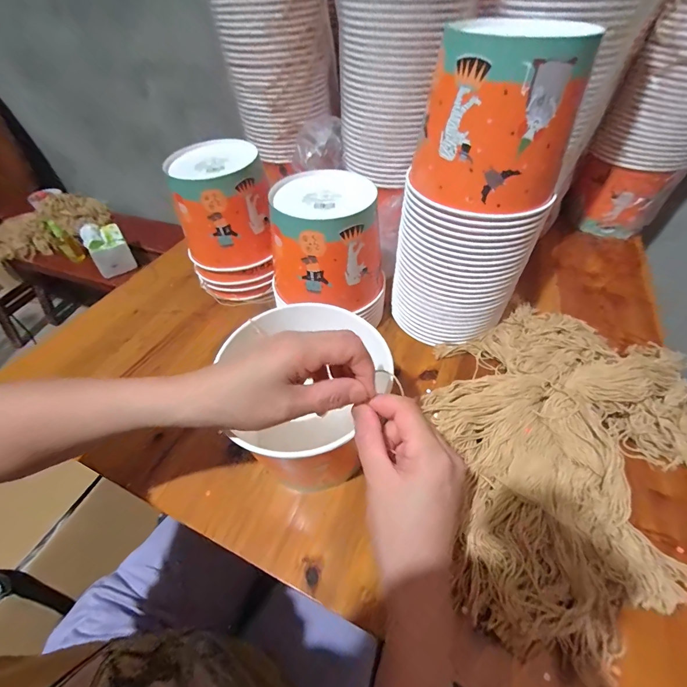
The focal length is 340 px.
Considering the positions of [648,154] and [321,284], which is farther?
[648,154]

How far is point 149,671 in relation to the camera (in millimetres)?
249

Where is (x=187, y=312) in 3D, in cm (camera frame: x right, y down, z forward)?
(-25.8, -5.1, 55.8)

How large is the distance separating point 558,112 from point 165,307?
572 millimetres

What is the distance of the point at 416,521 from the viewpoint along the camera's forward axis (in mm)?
207

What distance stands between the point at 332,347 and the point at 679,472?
1.346 feet

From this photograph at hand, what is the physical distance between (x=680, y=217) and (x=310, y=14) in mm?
1030

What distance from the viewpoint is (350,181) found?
0.430 meters

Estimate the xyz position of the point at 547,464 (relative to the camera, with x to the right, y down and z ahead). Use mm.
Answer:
(195, 115, 322)

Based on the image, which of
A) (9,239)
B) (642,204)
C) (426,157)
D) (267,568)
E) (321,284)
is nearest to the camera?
(267,568)

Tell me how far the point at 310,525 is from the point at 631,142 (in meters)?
0.757

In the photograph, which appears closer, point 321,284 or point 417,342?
point 321,284

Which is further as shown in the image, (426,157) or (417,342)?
(417,342)

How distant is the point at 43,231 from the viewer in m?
1.034

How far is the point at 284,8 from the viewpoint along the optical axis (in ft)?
1.540

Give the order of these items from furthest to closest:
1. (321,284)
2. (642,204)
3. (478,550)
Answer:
1. (642,204)
2. (321,284)
3. (478,550)

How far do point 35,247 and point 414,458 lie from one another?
51.39 inches

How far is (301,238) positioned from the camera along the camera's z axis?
14.99 inches

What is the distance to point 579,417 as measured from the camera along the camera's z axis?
1.133 feet

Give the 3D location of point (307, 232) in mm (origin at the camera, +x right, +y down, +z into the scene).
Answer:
(-40, -124, 375)

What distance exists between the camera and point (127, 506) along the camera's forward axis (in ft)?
2.615

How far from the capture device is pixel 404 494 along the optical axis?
21.1cm

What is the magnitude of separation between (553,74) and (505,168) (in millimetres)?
71
